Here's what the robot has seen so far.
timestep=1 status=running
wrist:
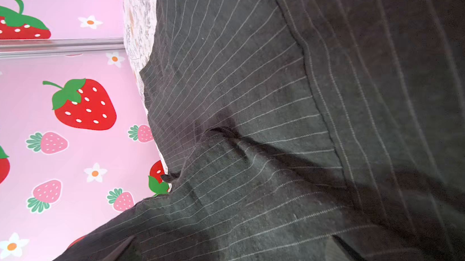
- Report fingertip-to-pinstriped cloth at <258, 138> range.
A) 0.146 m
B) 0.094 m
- B)
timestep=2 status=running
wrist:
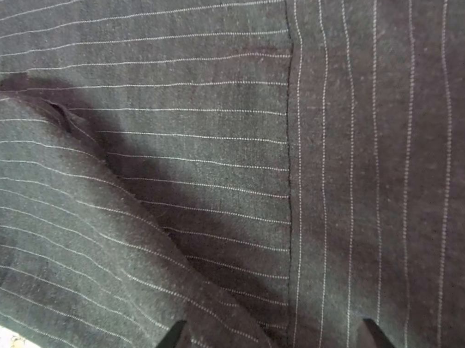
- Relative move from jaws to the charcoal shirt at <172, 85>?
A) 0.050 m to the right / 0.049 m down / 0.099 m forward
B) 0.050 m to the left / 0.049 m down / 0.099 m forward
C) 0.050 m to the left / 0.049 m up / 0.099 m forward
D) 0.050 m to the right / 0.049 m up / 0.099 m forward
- C)
